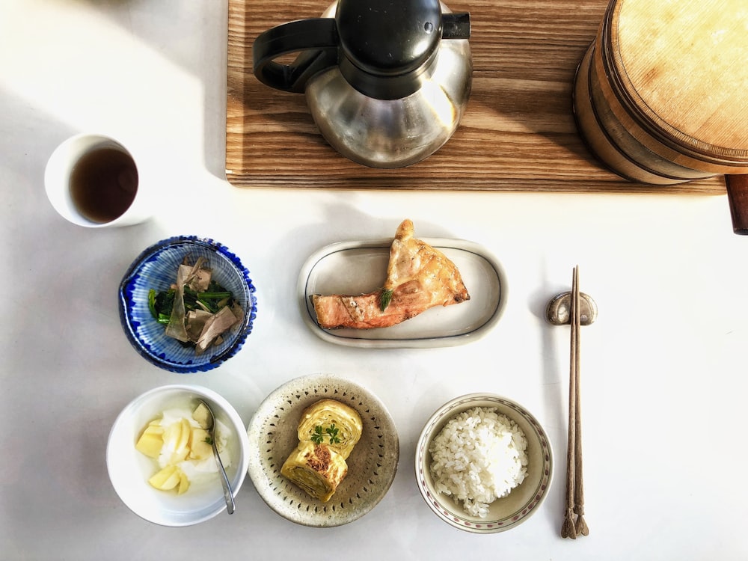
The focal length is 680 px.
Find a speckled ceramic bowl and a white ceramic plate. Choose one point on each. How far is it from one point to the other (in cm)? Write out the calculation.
Speckled ceramic bowl: at (360, 461), depth ≈ 56.8 cm
White ceramic plate: at (423, 326), depth ≈ 58.3 cm
Offset in the image plane ≈ 12.4 cm
Depth offset = 58.3 - 56.8 = 1.5 cm
Distance = √(offset in the image plane² + depth offset²) = √(12.4² + 1.5²) = 12.5 cm
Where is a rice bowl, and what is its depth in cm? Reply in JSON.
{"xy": [485, 483], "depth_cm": 54.4}
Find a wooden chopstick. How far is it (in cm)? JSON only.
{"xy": [572, 418], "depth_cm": 57.3}
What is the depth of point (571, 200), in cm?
59.2
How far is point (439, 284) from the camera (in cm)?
55.5
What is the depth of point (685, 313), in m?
0.60
